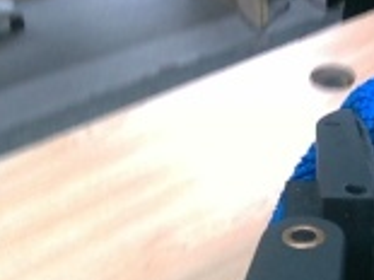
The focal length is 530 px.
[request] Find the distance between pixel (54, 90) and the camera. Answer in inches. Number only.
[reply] 66.4
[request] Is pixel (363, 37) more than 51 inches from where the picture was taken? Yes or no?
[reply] no
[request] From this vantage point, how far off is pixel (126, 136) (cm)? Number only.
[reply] 51.0
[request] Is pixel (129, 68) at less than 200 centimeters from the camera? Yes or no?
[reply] yes
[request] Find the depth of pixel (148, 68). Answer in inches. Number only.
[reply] 67.9
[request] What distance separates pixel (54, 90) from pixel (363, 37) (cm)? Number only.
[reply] 123.5
